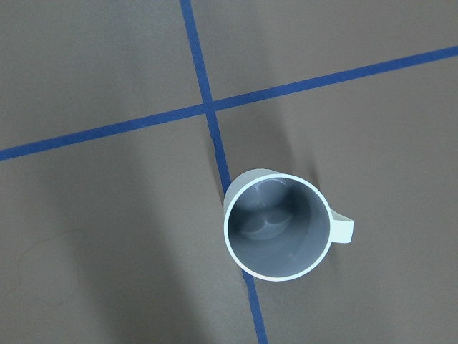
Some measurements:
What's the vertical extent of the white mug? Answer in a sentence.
It stands 3.8in high.
